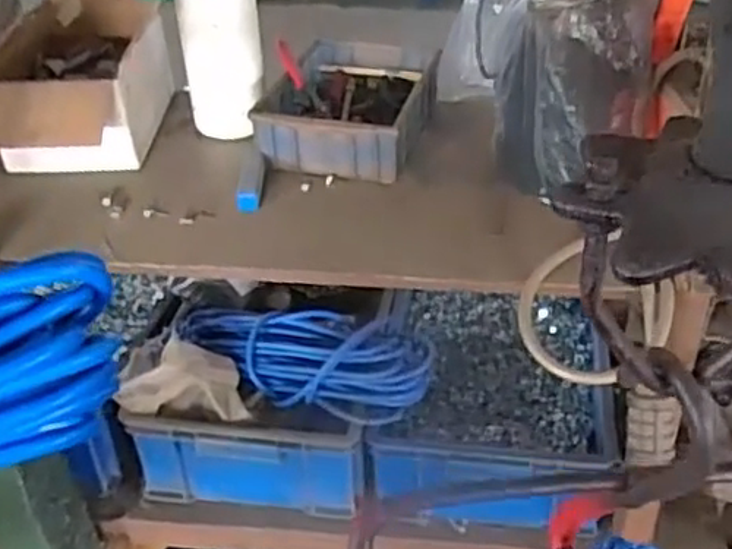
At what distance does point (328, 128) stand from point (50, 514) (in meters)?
0.551

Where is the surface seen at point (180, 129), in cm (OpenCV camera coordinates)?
(-23.2, -18.3, 111.5)

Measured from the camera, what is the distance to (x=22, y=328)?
324 mm

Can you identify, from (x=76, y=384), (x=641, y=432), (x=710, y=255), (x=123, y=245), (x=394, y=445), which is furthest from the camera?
(x=394, y=445)

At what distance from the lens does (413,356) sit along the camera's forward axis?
107.8 centimetres

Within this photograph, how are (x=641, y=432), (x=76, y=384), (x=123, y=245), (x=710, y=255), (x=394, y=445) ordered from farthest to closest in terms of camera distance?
(x=394, y=445), (x=123, y=245), (x=641, y=432), (x=76, y=384), (x=710, y=255)

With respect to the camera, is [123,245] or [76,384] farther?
[123,245]

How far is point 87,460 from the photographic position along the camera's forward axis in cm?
111.8

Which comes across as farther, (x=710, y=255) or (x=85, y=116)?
(x=85, y=116)

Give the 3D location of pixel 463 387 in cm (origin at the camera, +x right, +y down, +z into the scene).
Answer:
(13.8, 15.9, 122.5)

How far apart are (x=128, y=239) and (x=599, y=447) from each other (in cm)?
62.0

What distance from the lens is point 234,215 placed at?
3.141 ft

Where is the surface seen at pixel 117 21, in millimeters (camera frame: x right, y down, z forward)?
(-321, -329, 1153)

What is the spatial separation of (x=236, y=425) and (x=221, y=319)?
0.162 meters

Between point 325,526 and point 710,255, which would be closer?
point 710,255

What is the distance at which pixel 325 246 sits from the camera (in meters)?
0.988

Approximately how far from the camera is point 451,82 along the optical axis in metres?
1.124

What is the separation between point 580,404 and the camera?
1149 mm

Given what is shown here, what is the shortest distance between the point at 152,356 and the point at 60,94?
35.6cm

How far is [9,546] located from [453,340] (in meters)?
0.626

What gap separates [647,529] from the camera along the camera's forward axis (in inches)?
41.79

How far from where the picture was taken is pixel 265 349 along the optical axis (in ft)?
3.700

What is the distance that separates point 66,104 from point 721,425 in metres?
0.878
